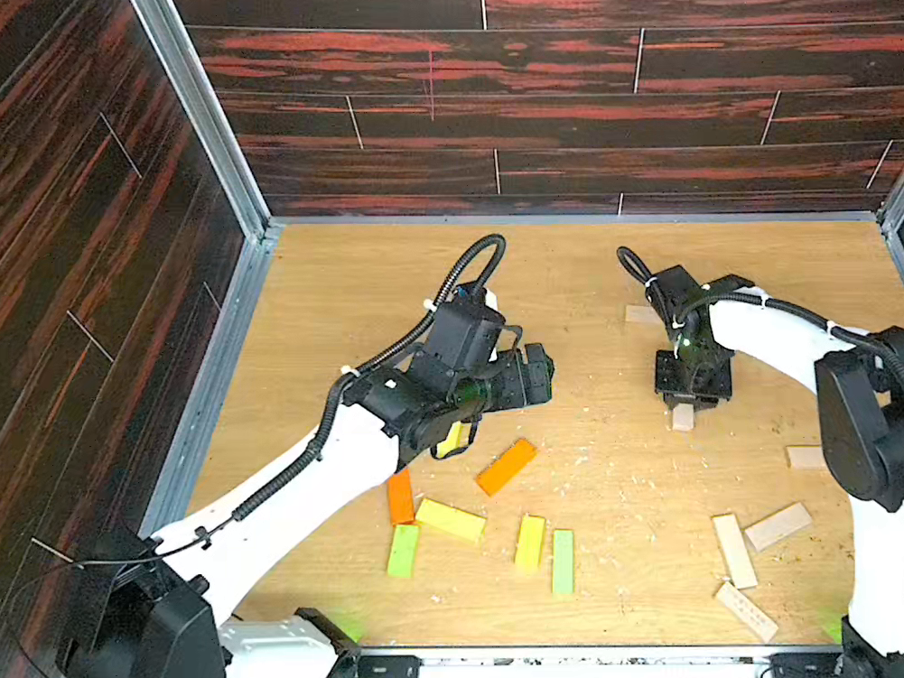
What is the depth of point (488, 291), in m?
0.76
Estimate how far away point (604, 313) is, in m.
1.08
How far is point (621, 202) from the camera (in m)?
1.23
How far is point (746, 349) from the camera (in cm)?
69.2
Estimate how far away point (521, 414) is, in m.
0.98
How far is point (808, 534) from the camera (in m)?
0.86
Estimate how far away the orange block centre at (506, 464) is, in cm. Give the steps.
Edges: (480, 486), (531, 442)
Physical span ≈ 9.1 cm
Span in pixels = √((531 - 480)² + (486 - 442)²) = 67 px
Focal length ≈ 660 px
Depth = focal length × physical span / span in pixels = 660 × 9.1 / 67 = 89.6 cm
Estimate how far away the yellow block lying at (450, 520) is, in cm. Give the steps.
Edges: (417, 508), (484, 531)
Physical span ≈ 9.4 cm
Span in pixels = √((484 - 417)² + (531 - 508)²) = 71 px
Depth = focal length × physical span / span in pixels = 660 × 9.4 / 71 = 87.4 cm
